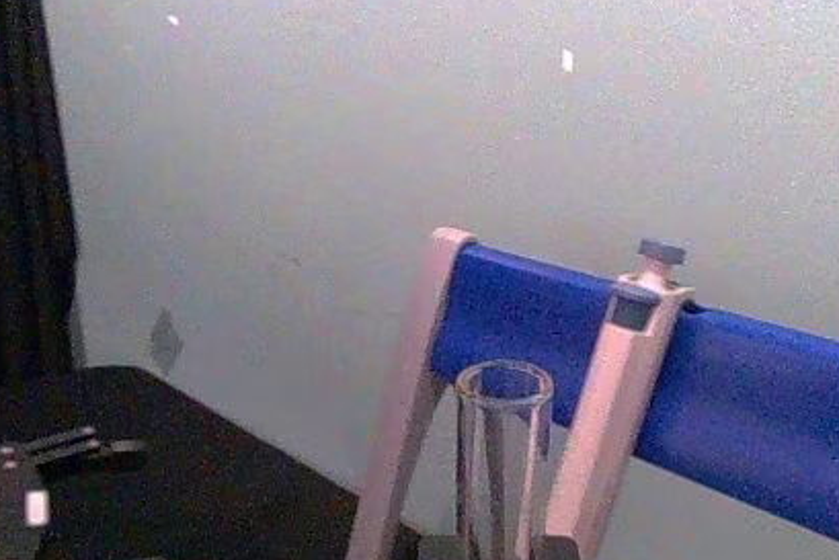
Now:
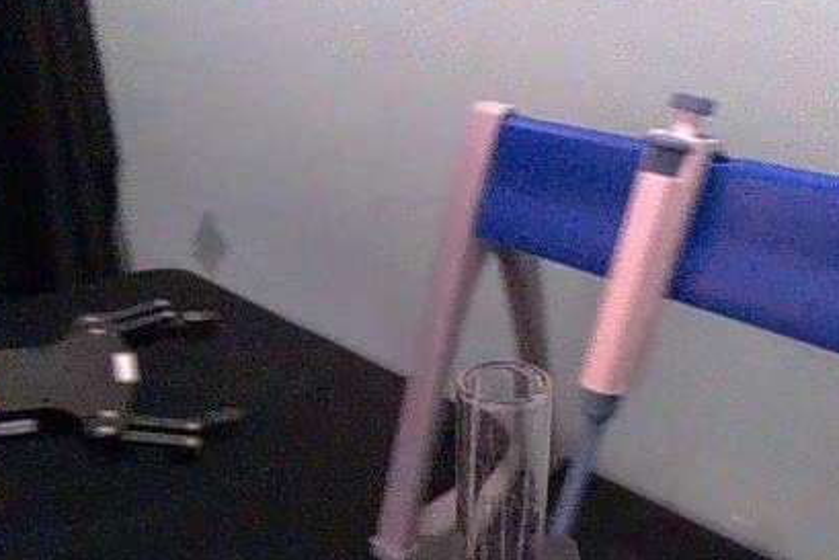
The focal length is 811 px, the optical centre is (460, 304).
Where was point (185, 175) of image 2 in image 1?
[142, 271]
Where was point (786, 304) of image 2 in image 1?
[760, 471]
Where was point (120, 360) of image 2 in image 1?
[29, 499]
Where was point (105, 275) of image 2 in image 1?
[55, 370]
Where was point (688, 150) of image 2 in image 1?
[657, 303]
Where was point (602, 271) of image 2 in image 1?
[562, 419]
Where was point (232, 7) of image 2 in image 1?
[198, 107]
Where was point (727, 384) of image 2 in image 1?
[697, 529]
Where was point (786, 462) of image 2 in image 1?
out of view
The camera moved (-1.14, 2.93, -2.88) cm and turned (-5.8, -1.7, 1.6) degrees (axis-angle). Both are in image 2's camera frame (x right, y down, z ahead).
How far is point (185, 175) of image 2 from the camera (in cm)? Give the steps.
Match in image 1: (142, 271)
Lens distortion: small
Corrected for the turn = (142, 271) rotated by (5.8, 1.7, -1.6) degrees = (165, 198)
Parallax in y = 198 - 175 = 23 px
Pixels from centre = 198 - 304 = -106 px
Depth = (focal length * move down - pixels from centre * move ahead) / parallax = (811 * 2.93 - (-106) * (-2.88)) / 23 = (2376.23 - 305.28) / 23 = 2070.95 / 23 = 90.0 cm
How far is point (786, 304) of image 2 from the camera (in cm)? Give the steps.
Match in image 1: (760, 471)
Lens distortion: small
Corrected for the turn = (760, 471) rotated by (5.8, 1.7, -1.6) degrees = (786, 380)
Parallax in y = 380 - 304 = 76 px
Pixels from centre = 380 - 304 = 76 px
Depth = (focal length * move down - pixels from centre * move ahead) / parallax = (811 * 2.93 - 76 * (-2.88)) / 76 = (2376.23 - (-218.88)) / 76 = 2595.11 / 76 = 34.1 cm
